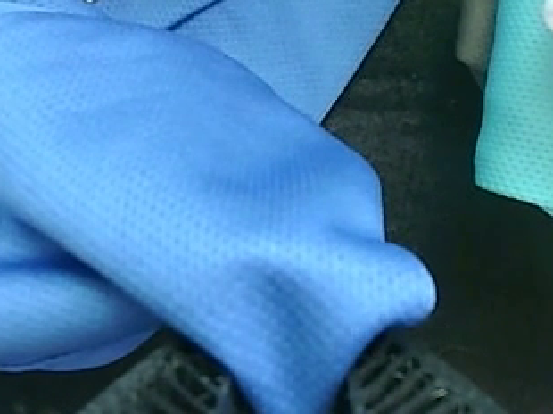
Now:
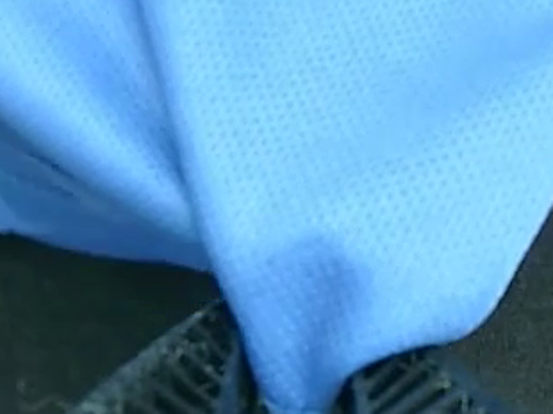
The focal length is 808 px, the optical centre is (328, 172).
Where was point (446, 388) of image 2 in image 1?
on the gripper
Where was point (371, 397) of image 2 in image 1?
on the gripper
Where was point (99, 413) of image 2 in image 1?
on the gripper
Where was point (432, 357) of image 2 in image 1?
on the gripper
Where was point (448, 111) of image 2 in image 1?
out of view
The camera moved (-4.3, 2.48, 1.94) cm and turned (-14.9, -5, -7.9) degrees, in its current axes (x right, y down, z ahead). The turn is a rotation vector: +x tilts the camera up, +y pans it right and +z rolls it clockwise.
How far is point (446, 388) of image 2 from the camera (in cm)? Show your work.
Match in image 1: it moves with the camera, so can't triangulate
Depth by eye ≈ 10.3 cm
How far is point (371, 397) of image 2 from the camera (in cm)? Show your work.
Match in image 1: it moves with the camera, so can't triangulate
Depth by eye ≈ 10.4 cm
